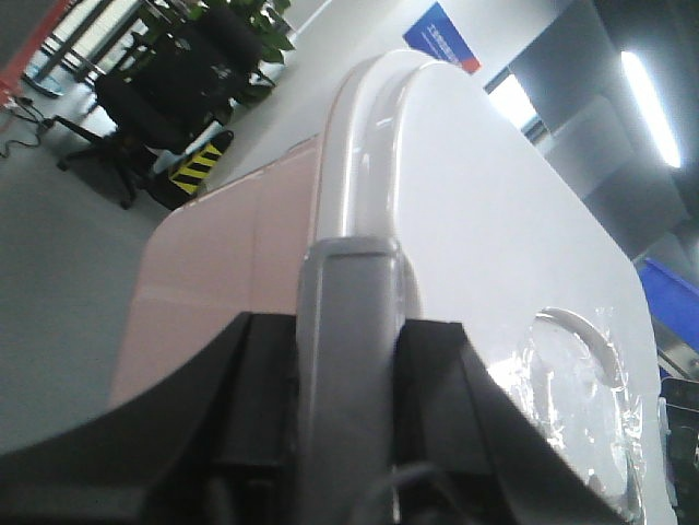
What's the distance from my viewpoint to the surface at [356, 93]? In cm, please.
Depth: 19.0 cm.

Would the surface at [92, 222] be more than 500 cm from the camera in this shot?
No.

how far is the surface at [263, 233] from the surface at [464, 509] in real life
In cm, please.
That's roughly 16.4 cm.

please estimate depth for the surface at [185, 251]
In cm, please.
That's 28.8 cm.

Which is closer: the surface at [282, 334], the surface at [442, 68]?
The surface at [282, 334] is nearer.

Find the depth of the surface at [464, 509]. In cm, please.
The surface at [464, 509] sits about 7.1 cm away.

Give me the depth of the surface at [263, 233]. In cm, please.
Around 22.3 cm.

